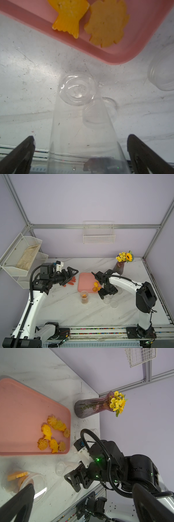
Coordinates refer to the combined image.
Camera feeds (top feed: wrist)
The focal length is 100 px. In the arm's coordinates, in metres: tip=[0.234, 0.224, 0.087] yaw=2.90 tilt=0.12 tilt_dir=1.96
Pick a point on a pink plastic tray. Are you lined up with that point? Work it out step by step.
Pink plastic tray: pixel (108, 58)
Spot straight below the gripper: (77, 91)
Gap right in the picture ≈ 0.039 m
Gap up in the picture ≈ 0.055 m
Picture right, in the arm's axes = (cos(yaw), sin(yaw)) = (cos(2.90), sin(2.90)) = (-0.971, 0.239)
Picture up, in the arm's axes = (-sin(yaw), cos(yaw)) = (-0.239, -0.971)
Move = gap right · picture right + gap up · picture up = 0.039 · (-0.971, 0.239) + 0.055 · (-0.239, -0.971) = (-0.051, -0.044) m
Goal = tip + move = (0.234, 0.224) + (-0.051, -0.044) = (0.183, 0.180) m
Length of the move = √((-0.051)² + (-0.044)²) = 0.067 m
Lined up (within 0.02 m)? 0.067 ≥ 0.02, so no
